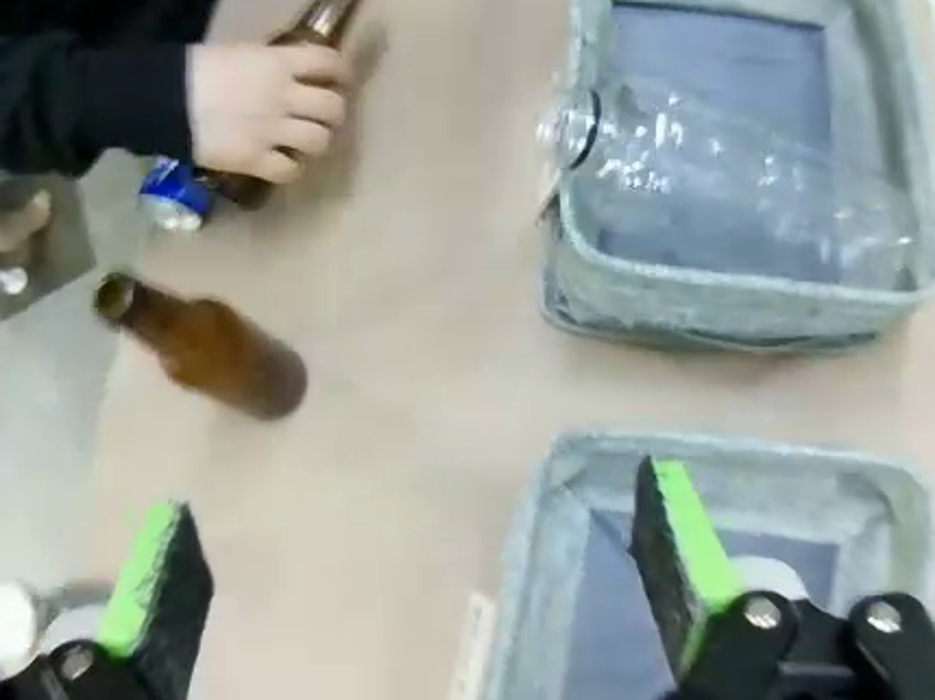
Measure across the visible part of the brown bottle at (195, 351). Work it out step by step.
Real size ≈ 4.9 cm
Edge pixels: (182, 384), (217, 301)
Size in the image = √((217 − 182)² + (384 − 301)²) = 90 px
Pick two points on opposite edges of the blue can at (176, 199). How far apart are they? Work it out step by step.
Real size ≈ 5.4 cm
Edge pixels: (148, 171), (201, 224)
Size in the image = √((201 − 148)² + (224 − 171)²) = 75 px
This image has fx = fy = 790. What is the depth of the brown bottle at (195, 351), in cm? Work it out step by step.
Distance = focal length × real size / size in the image = 790 × 4.9 / 90 = 43.0 cm
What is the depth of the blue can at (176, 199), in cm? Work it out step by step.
Distance = focal length × real size / size in the image = 790 × 5.4 / 75 = 56.9 cm
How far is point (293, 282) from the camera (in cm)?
54.5
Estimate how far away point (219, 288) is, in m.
0.560
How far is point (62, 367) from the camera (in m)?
1.625
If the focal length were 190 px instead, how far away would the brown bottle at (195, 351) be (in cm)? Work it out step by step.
Distance = focal length × real size / size in the image = 190 × 4.9 / 90 = 10.3 cm
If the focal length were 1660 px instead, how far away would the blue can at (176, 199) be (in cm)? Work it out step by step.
Distance = focal length × real size / size in the image = 1660 × 5.4 / 75 = 119.5 cm
